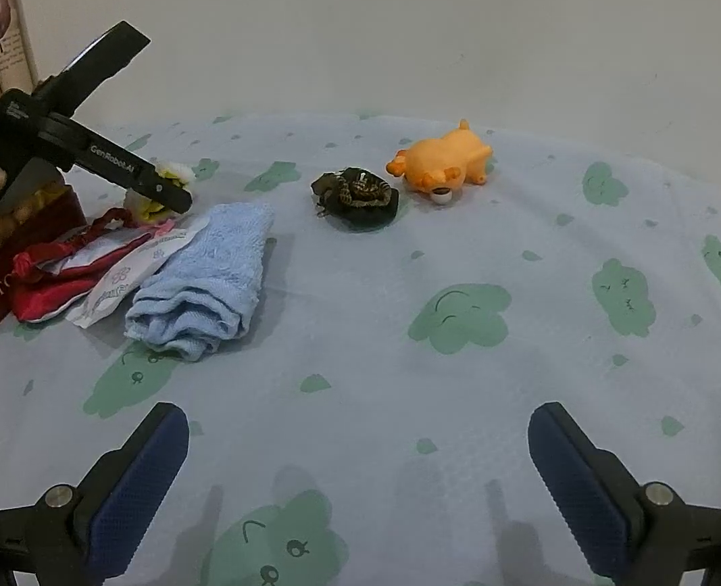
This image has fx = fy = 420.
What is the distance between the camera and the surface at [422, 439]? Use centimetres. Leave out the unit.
16.2

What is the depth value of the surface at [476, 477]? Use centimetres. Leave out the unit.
14.6

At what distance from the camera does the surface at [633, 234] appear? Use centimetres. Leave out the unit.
26.2

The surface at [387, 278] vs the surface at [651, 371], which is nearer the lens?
surface at [651, 371]

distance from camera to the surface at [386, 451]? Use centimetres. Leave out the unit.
15.9

